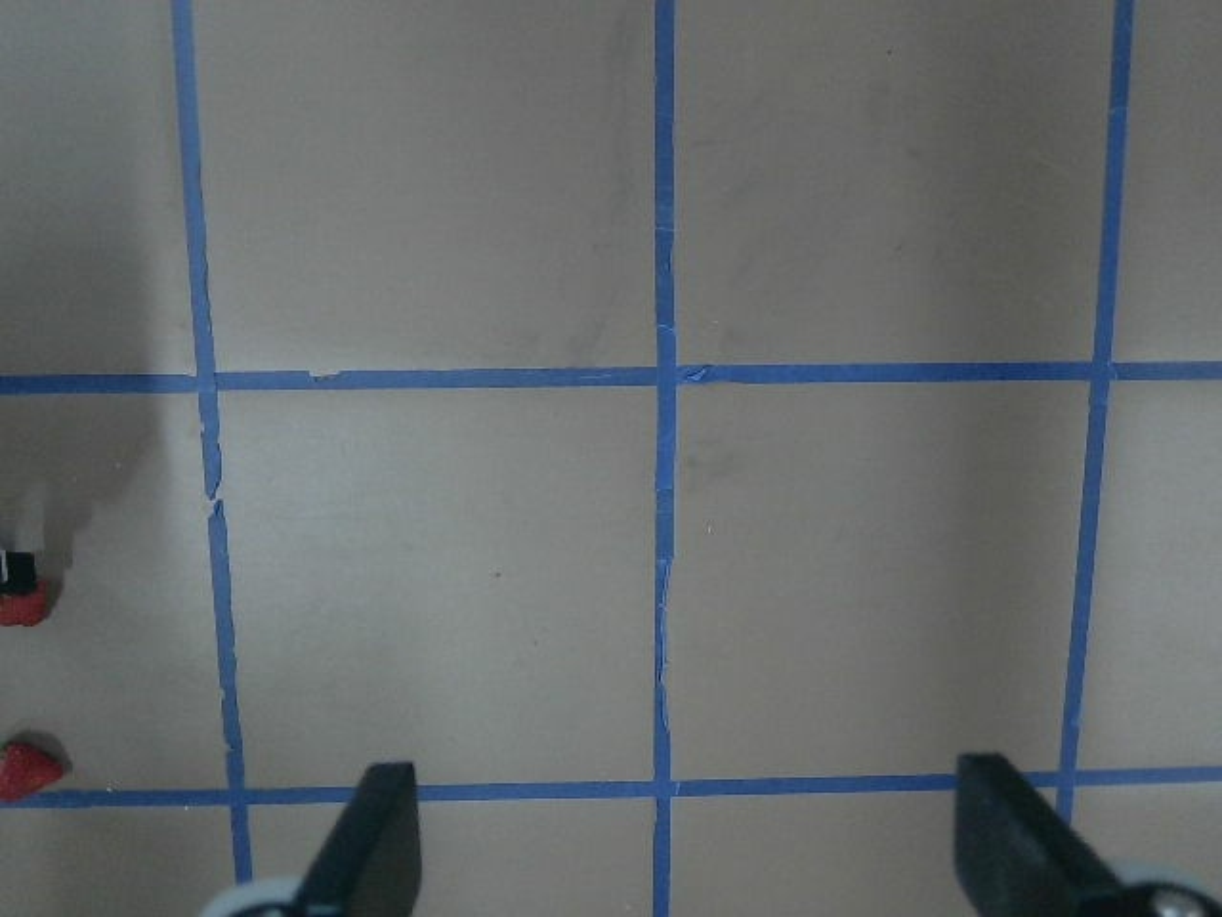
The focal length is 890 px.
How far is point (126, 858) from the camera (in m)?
0.51
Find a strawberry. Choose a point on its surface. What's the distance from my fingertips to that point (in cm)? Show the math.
Where the fingertips would meet: at (680, 780), depth ≈ 16.0 cm
Strawberry: at (27, 768), depth ≈ 48.1 cm
Forward = object depth − fingertip depth = 48.1 − 16.0 = 32.1 cm
Right of the fingertips ≈ -33.2 cm
Down from the fingertips ≈ 11.0 cm
Total distance = √(forward² + right² + down²) = √(32.1² + (-33.2)² + 11.0²) = 47.5 cm
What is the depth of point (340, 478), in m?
0.48
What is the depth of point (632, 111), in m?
0.45
